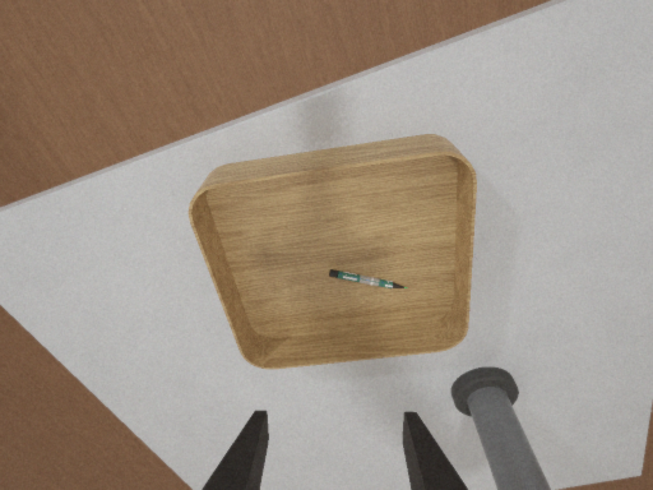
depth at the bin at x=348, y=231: 41.8 centimeters
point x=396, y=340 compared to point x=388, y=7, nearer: Point x=396, y=340
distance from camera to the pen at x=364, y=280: 44.3 centimeters
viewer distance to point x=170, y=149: 37.4 centimeters
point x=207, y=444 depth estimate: 63.6 centimeters
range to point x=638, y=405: 58.3 centimeters
